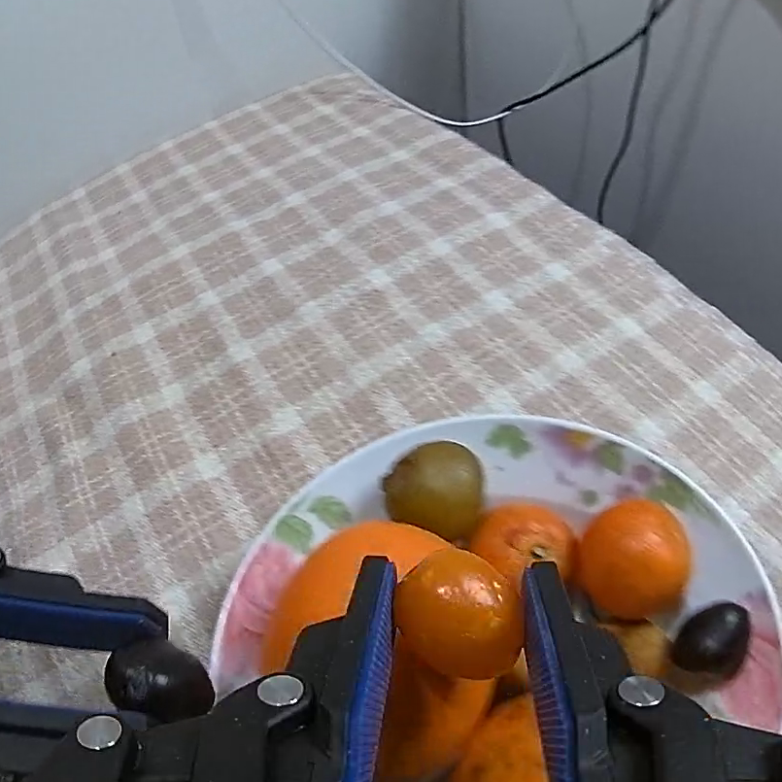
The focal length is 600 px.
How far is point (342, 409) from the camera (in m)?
0.255
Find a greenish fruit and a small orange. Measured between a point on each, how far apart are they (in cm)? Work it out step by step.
Greenish fruit: pixel (435, 479), depth: about 17.9 cm
Small orange: pixel (459, 610), depth: about 10.9 cm
Offset in the image plane: about 2.0 cm
Depth offset = 17.9 - 10.9 = 7.0 cm
Total distance = sqrt(offset in the image plane^2 + depth offset^2) = sqrt(2.0^2 + 7.0^2) = 7.3 cm
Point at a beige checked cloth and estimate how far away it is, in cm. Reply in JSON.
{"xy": [272, 278], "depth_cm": 30.3}
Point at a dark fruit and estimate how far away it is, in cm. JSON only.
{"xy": [711, 636], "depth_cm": 15.6}
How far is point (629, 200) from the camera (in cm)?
47.5
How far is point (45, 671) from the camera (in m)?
0.185
